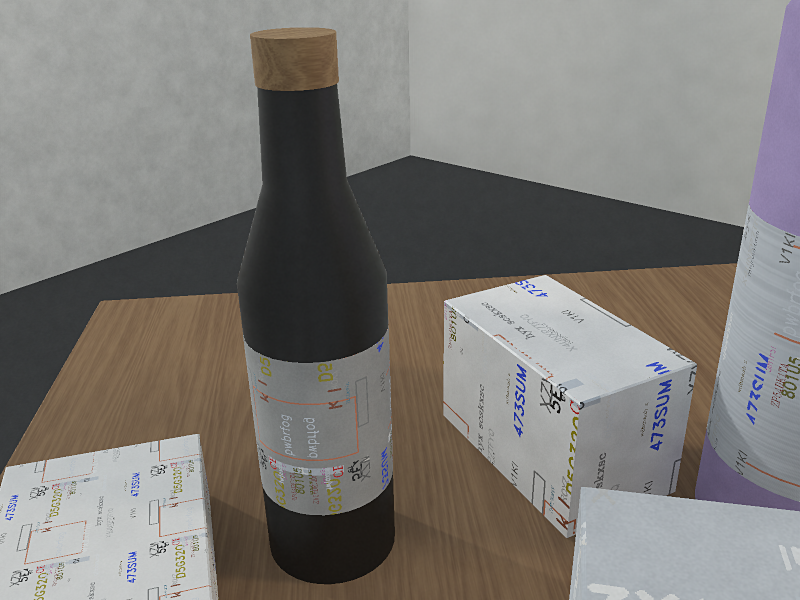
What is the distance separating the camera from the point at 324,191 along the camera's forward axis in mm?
281

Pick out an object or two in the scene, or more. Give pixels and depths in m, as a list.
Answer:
- bottle [315, 326]: 0.287 m

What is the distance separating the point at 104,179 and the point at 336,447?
8.071 ft

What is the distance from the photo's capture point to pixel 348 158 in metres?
3.377

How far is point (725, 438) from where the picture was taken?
1.148ft

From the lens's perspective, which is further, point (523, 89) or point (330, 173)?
point (523, 89)

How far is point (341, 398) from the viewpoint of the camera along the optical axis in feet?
0.995

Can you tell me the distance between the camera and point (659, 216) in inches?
113.10

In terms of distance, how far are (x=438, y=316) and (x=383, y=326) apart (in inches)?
10.52

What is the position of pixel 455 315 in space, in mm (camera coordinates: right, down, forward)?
(30, 8, 417)

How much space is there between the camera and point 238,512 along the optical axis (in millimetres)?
388

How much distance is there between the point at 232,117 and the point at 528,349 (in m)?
2.664

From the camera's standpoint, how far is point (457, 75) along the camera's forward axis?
3351 mm

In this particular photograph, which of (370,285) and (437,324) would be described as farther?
(437,324)

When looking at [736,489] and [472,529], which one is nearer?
[736,489]

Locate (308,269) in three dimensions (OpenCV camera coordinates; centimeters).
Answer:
(-3.3, -1.1, 28.2)

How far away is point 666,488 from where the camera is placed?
38.9cm

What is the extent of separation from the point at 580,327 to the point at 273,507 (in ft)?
0.575
